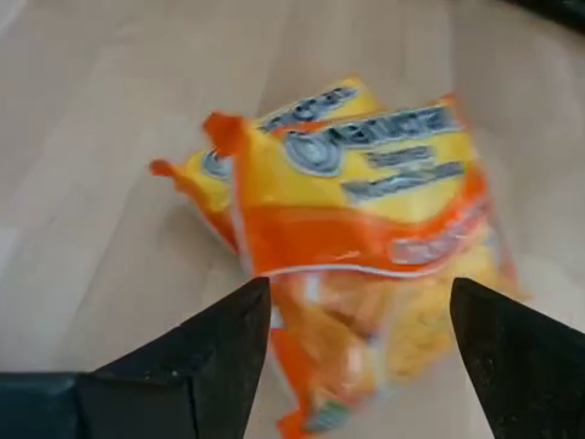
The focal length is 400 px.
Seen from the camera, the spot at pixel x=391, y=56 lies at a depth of 31.0 cm.
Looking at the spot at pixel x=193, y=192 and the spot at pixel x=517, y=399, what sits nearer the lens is the spot at pixel x=517, y=399.
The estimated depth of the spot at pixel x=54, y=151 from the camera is 20.5 cm.
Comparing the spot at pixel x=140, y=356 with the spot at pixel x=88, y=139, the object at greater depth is the spot at pixel x=88, y=139.
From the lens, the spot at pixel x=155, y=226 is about 19.9 cm away.
